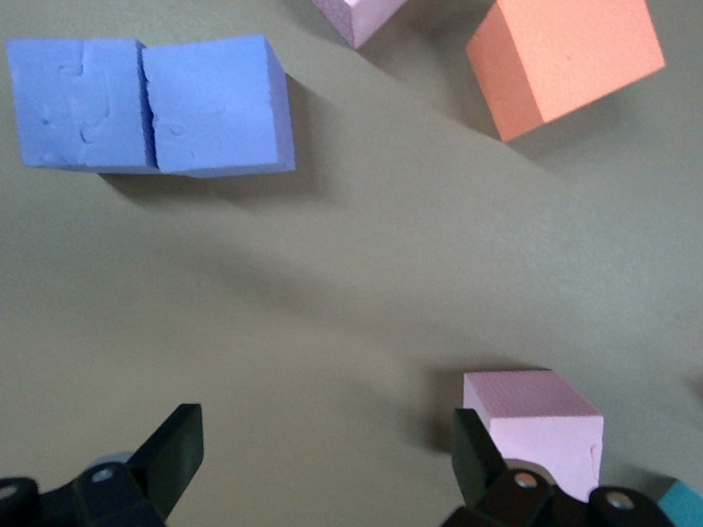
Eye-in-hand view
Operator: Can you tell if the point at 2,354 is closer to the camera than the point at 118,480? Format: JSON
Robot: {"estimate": false}
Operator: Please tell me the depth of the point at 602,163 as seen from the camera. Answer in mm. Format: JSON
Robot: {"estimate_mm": 259}
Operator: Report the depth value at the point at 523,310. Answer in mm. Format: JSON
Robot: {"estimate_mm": 275}
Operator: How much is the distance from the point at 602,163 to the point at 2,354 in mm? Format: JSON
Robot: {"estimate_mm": 411}
